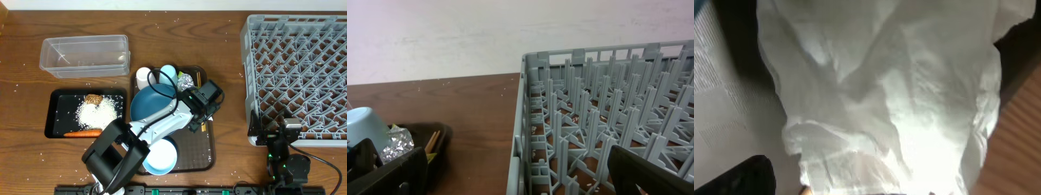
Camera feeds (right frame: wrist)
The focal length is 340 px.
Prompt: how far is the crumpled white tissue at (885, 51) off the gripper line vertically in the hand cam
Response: Nudge it 3.4 cm up.

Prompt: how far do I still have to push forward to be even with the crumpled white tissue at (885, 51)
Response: 0.7 cm from the fingertips.

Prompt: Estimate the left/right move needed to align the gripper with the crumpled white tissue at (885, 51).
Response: Approximately 0.8 cm left.

